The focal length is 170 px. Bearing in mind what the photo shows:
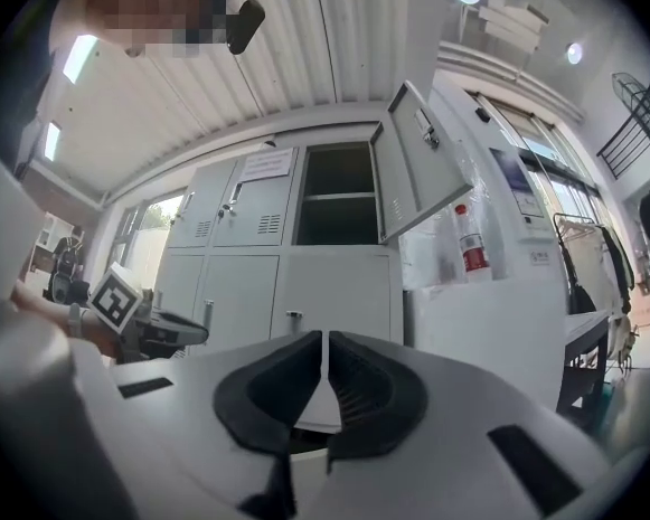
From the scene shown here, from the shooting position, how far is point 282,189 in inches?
20.27

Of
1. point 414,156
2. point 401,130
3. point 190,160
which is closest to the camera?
point 414,156

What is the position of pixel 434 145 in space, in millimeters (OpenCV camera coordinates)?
(207, -215, 247)

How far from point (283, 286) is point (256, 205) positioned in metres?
0.294

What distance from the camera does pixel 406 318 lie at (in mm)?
339

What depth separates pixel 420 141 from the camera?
0.288 meters

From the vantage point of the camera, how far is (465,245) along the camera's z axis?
0.350 meters

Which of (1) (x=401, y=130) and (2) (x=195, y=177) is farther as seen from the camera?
(2) (x=195, y=177)

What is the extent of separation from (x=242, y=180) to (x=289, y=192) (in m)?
0.223

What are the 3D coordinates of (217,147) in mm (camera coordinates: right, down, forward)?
(-1118, -1162, 1374)

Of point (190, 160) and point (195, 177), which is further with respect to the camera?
point (190, 160)

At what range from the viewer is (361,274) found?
381 mm

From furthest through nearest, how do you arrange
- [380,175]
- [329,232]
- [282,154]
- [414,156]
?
[329,232], [282,154], [380,175], [414,156]

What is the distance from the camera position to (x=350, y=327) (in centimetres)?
35.4

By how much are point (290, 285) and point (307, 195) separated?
1.085 ft

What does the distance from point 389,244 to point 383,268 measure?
6.4cm

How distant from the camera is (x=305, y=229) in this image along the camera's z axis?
1.818ft

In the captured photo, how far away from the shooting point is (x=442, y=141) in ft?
0.733

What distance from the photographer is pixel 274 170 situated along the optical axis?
1.790 ft

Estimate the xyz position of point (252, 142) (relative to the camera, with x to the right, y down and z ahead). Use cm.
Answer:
(-71.1, -113.7, 136.4)

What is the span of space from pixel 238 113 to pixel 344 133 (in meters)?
1.029

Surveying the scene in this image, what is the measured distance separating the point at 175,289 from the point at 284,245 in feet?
1.488

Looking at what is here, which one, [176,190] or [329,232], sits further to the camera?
[176,190]
